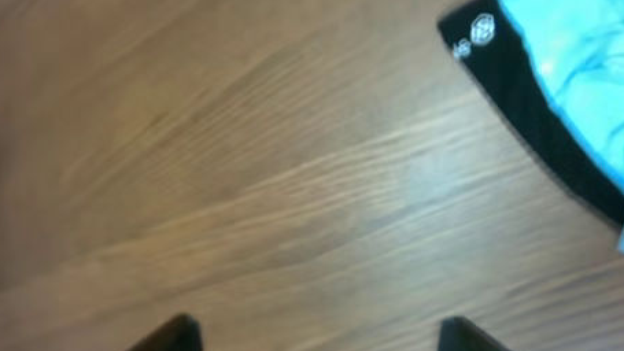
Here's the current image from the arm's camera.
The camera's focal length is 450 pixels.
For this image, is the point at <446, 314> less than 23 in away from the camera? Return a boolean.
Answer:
true
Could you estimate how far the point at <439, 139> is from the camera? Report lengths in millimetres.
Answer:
386 mm
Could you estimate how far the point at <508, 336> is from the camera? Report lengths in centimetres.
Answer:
36.0 cm
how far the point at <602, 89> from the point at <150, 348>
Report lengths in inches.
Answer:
13.9 in
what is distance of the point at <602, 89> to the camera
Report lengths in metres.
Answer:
0.318 m
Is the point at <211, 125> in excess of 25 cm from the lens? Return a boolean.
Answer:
true
